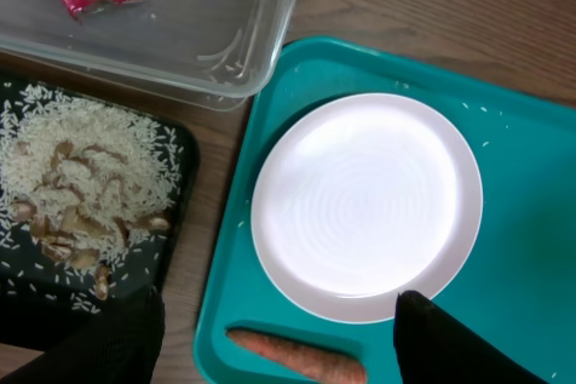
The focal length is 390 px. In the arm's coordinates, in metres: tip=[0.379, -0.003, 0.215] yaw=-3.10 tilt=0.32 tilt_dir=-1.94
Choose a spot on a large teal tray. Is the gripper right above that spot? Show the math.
Large teal tray: at (558, 287)
Spot straight below the gripper: (243, 166)
Error right in the picture ≈ 0.291 m
Error up in the picture ≈ -0.118 m
Picture right, in the arm's axes = (cos(yaw), sin(yaw)) = (cos(-3.10), sin(-3.10)) = (-0.999, -0.042)
Picture up, in the arm's axes = (-sin(yaw), cos(yaw)) = (0.042, -0.999)
Move = error right * picture right + error up * picture up = 0.291 * (-0.999, -0.042) + (-0.118) * (0.042, -0.999) = (-0.296, 0.106) m
Goal = tip + move = (0.379, -0.003) + (-0.296, 0.106) = (0.083, 0.103) m
Distance to move = sqrt((-0.296)^2 + 0.106^2) = 0.314 m
Lined up (within 0.02 m)? 0.314 >= 0.02, so no
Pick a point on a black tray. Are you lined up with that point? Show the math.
Black tray: at (26, 319)
Spot straight below the gripper: (243, 166)
Error right in the picture ≈ -0.173 m
Error up in the picture ≈ -0.122 m
Picture right, in the arm's axes = (cos(yaw), sin(yaw)) = (cos(-3.10), sin(-3.10)) = (-0.999, -0.042)
Picture up, in the arm's axes = (-sin(yaw), cos(yaw)) = (0.042, -0.999)
Move = error right * picture right + error up * picture up = -0.173 * (-0.999, -0.042) + (-0.122) * (0.042, -0.999) = (0.168, 0.129) m
Goal = tip + move = (0.379, -0.003) + (0.168, 0.129) = (0.547, 0.126) m
Distance to move = sqrt(0.168^2 + 0.129^2) = 0.212 m
Lined up (within 0.02 m)? 0.212 >= 0.02, so no
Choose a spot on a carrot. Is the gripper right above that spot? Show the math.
Carrot: at (297, 353)
Spot straight below the gripper: (243, 166)
Error right in the picture ≈ 0.043 m
Error up in the picture ≈ -0.157 m
Picture right, in the arm's axes = (cos(yaw), sin(yaw)) = (cos(-3.10), sin(-3.10)) = (-0.999, -0.042)
Picture up, in the arm's axes = (-sin(yaw), cos(yaw)) = (0.042, -0.999)
Move = error right * picture right + error up * picture up = 0.043 * (-0.999, -0.042) + (-0.157) * (0.042, -0.999) = (-0.050, 0.155) m
Goal = tip + move = (0.379, -0.003) + (-0.050, 0.155) = (0.329, 0.152) m
Distance to move = sqrt((-0.050)^2 + 0.155^2) = 0.163 m
Lined up (within 0.02 m)? 0.163 >= 0.02, so no
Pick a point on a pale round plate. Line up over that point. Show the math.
Pale round plate: at (369, 195)
Spot straight below the gripper: (243, 166)
Error right in the picture ≈ 0.100 m
Error up in the picture ≈ -0.024 m
Picture right, in the arm's axes = (cos(yaw), sin(yaw)) = (cos(-3.10), sin(-3.10)) = (-0.999, -0.042)
Picture up, in the arm's axes = (-sin(yaw), cos(yaw)) = (0.042, -0.999)
Move = error right * picture right + error up * picture up = 0.100 * (-0.999, -0.042) + (-0.024) * (0.042, -0.999) = (-0.101, 0.020) m
Goal = tip + move = (0.379, -0.003) + (-0.101, 0.020) = (0.278, 0.017) m
Distance to move = sqrt((-0.101)^2 + 0.020^2) = 0.103 m
Lined up before the move (within 0.02 m)? 0.103 >= 0.02, so no
